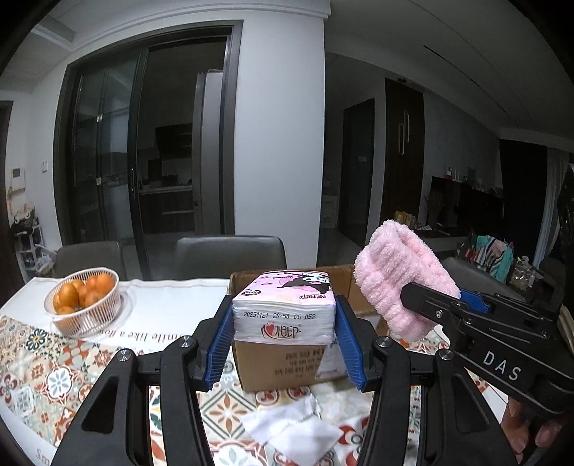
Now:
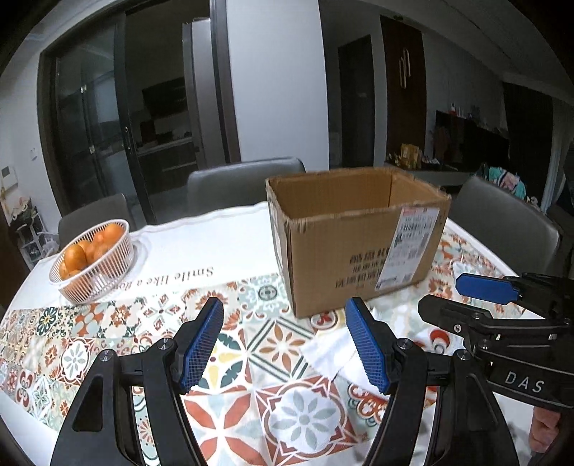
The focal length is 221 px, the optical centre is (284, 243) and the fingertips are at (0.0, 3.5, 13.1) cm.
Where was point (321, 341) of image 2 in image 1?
[260, 414]
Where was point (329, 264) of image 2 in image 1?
[268, 356]
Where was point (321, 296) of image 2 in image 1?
[263, 380]
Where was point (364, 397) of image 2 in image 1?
[287, 463]
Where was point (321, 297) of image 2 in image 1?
[264, 380]
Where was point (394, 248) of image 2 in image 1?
[330, 349]
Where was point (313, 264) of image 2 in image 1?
[255, 353]
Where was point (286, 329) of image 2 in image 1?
[234, 400]
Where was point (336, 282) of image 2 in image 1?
[275, 371]
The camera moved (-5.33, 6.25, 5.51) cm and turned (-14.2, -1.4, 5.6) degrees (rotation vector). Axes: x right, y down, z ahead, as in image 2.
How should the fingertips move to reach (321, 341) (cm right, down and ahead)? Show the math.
Same point in image 1: (260, 414)
Lens distortion: too large to triangulate
Estimated depth ≈ 24.6 cm
Right of the camera ≈ 4.5 cm
Down from the camera ≈ 11.8 cm
From the fingertips = (right, down, depth) − fingertips = (4.5, 11.8, 24.6) − (0.0, 3.5, 13.1) = (4.5, 8.3, 11.5) cm
Between the fingers? no
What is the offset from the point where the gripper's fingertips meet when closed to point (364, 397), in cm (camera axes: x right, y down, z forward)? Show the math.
Same point in image 1: (287, 463)
Lens distortion: too large to triangulate
Estimated depth ≈ 18.6 cm
Right of the camera ≈ 8.7 cm
Down from the camera ≈ 16.7 cm
From the fingertips = (right, down, depth) − fingertips = (8.7, 16.7, 18.6) − (0.0, 3.5, 13.1) = (8.7, 13.2, 5.5) cm
Between the fingers? no
